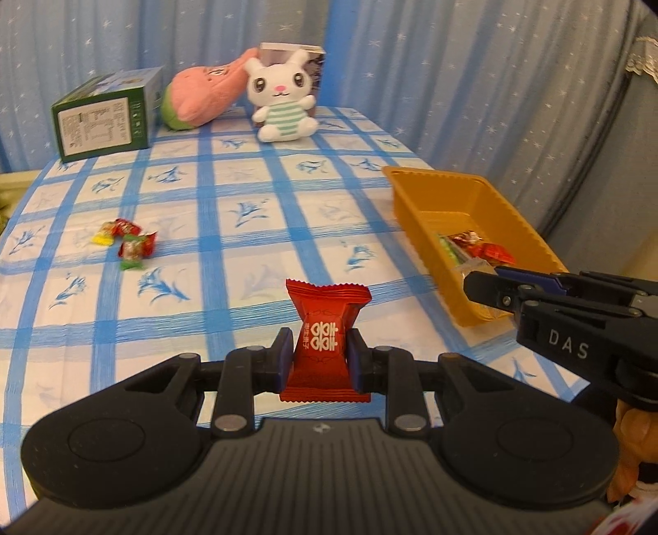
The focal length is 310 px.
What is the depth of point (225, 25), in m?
0.639
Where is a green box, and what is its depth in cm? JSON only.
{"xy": [110, 114], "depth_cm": 41.7}
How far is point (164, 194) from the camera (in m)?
0.404
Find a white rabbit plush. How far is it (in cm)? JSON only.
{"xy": [279, 88], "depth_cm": 50.2}
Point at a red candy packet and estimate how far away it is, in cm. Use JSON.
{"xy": [327, 311], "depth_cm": 14.4}
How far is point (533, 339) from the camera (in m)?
0.107
